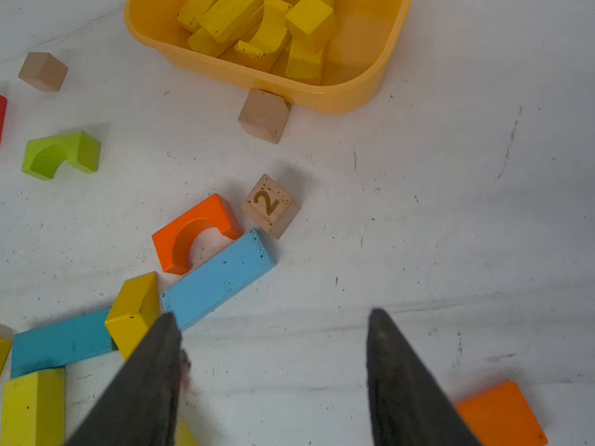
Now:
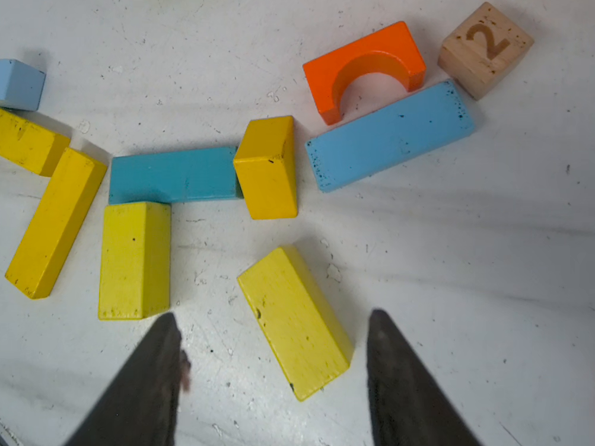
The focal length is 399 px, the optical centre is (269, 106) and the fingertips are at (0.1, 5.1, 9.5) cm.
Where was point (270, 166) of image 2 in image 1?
[132, 321]
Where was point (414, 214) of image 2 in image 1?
[244, 336]
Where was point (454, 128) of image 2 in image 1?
[259, 265]
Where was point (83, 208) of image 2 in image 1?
out of view
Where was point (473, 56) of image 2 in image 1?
[258, 214]
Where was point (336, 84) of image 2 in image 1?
[176, 246]
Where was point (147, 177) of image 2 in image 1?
[41, 348]
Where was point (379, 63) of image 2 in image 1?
[206, 224]
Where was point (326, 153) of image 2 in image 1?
[176, 301]
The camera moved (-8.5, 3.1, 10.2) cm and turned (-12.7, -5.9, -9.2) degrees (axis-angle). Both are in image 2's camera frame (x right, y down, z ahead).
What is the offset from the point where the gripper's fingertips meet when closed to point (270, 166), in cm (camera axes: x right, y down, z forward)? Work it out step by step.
Same point in image 1: (132, 321)
Lens distortion: small
Corrected for the turn = (132, 321) rotated by (12.7, 5.9, 9.2) degrees = (163, 195)
Shift in x = 163 - 270 = -107 px
Pixels from centre = 163 - 269 = -106 px
Depth = (focal length × move right - pixels from centre × move ahead) / shift = (399 × (-8.5) - (-106) × 10.2) / (-107) = (-3391.5 - (-1081.2)) / (-107) = -2310.3 / (-107) = 21.6 cm
Right of the camera ≈ 0.1 cm
Down from the camera ≈ 3.0 cm
Offset = (right, down, depth) - fingertips = (0.1, 3.0, 21.6) - (0.1, 5.1, 9.5) = (0.0, -2.1, 12.1) cm
Would the fingertips close on that exact spot? no
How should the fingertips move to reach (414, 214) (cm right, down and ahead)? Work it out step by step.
Same point in image 1: (244, 336)
Lens distortion: small
Corrected for the turn = (244, 336) rotated by (12.7, 5.9, 9.2) degrees = (259, 226)
Shift in x = 259 - 414 = -155 px
Pixels from centre = 259 - 269 = -10 px
Depth = (focal length × move right - pixels from centre × move ahead) / shift = (399 × (-8.5) - (-10) × 10.2) / (-155) = (-3391.5 - (-102)) / (-155) = -3289.5 / (-155) = 21.2 cm
Right of the camera ≈ 7.7 cm
Down from the camera ≈ 5.4 cm
Offset = (right, down, depth) - fingertips = (7.7, 5.4, 21.2) - (0.1, 5.1, 9.5) = (7.6, 0.3, 11.7) cm
Would the fingertips close on that exact spot? no
